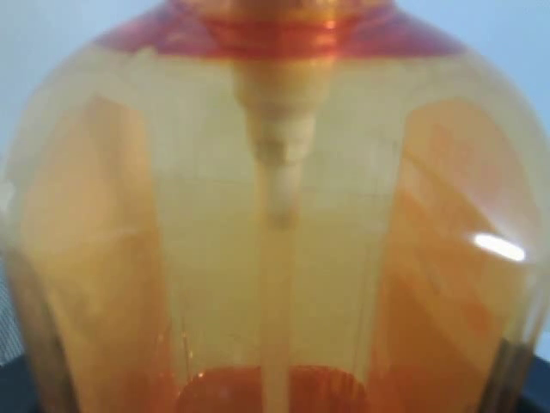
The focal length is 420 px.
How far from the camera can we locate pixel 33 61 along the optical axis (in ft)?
1.298

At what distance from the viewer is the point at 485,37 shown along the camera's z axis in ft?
1.246

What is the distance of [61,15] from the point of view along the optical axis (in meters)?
0.386

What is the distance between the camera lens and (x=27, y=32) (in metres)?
0.390

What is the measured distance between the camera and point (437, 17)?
38.4cm

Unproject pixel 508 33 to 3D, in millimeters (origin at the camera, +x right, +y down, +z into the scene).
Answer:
(205, -136, 374)

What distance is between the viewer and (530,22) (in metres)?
0.366

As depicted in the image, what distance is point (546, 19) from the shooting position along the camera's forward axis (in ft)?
1.186

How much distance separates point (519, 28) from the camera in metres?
0.370

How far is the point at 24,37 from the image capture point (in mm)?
392

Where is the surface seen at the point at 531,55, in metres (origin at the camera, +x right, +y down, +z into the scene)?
(0.227, -0.117, 0.376)
